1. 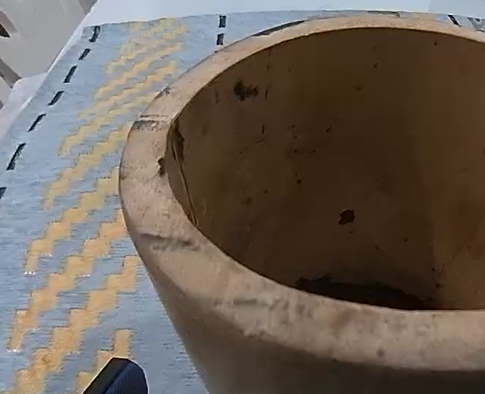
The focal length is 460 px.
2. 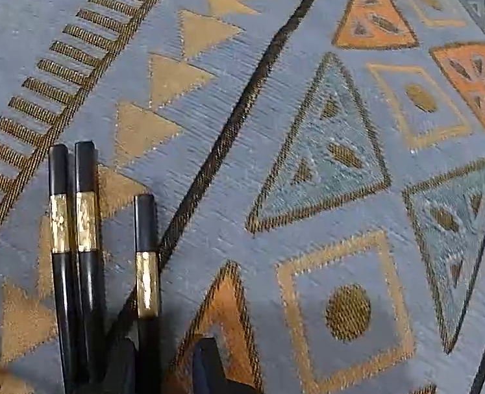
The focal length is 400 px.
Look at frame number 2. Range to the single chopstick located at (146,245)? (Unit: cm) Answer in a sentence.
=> The picture puts the single chopstick located at (146,245) at a depth of 13.0 cm.
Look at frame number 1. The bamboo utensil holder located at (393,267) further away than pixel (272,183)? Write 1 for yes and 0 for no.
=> 1
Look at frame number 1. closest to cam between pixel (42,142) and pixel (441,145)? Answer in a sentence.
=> Of pixel (42,142) and pixel (441,145), the lower depth value goes to pixel (441,145).
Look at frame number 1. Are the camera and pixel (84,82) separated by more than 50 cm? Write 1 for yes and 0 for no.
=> 0
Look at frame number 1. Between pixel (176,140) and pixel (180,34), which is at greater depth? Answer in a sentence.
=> Seen from the camera, of pixel (176,140) and pixel (180,34) the further one is pixel (180,34).
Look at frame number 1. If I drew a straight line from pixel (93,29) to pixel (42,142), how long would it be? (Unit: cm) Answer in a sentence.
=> A straight line from pixel (93,29) to pixel (42,142) would be 20.0 cm long.
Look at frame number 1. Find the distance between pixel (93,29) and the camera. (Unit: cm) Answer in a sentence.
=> Judging by eye, pixel (93,29) is 43.1 cm from the camera.
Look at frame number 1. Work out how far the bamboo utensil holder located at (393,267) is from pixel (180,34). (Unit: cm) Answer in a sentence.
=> Measured point to point, the bamboo utensil holder located at (393,267) and pixel (180,34) are 32.6 cm apart.
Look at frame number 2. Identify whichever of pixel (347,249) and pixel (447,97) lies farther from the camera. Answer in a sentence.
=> Comparing how far pixel (347,249) and pixel (447,97) are from the camera, the farther is pixel (447,97).
